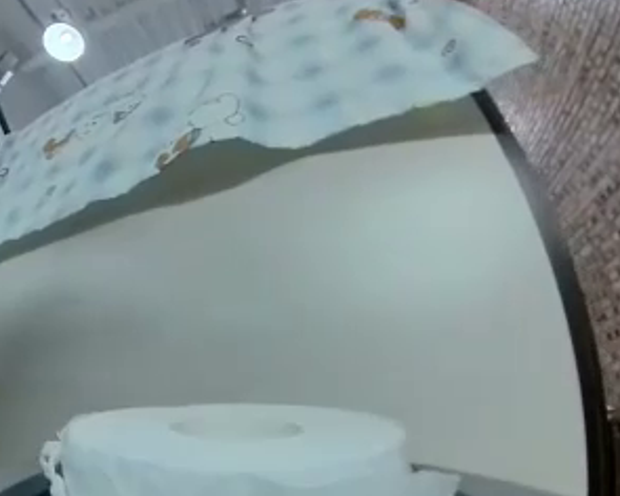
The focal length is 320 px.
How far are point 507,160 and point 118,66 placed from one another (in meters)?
4.01

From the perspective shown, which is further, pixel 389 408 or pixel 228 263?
pixel 228 263

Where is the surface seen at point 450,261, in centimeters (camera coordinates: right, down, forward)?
(10.3, 0.8, 23.2)

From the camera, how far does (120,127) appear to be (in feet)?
1.32

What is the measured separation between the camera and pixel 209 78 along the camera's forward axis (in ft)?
1.28

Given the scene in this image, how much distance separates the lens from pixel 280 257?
260mm

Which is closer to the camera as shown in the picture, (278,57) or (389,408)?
(389,408)

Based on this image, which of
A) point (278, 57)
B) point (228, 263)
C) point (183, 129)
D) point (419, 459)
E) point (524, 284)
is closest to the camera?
point (419, 459)

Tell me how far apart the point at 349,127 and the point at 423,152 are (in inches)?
2.75

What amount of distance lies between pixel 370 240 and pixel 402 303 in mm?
56

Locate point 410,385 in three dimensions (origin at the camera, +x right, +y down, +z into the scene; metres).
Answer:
(0.068, 0.086, 0.194)

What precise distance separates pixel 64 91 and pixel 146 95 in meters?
3.86

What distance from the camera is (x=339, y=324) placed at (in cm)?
22.3

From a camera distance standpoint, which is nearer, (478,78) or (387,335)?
(387,335)

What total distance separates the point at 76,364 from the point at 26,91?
4.35 m

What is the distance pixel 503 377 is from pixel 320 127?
0.26 m

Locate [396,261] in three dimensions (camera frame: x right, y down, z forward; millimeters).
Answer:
(64, 9, 240)

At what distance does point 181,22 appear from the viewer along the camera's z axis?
9.569 feet

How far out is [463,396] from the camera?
0.18m

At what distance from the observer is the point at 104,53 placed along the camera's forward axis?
9.463ft

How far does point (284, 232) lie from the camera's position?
27.2 centimetres

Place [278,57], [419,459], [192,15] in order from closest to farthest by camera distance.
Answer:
[419,459] → [278,57] → [192,15]

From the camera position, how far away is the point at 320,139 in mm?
305
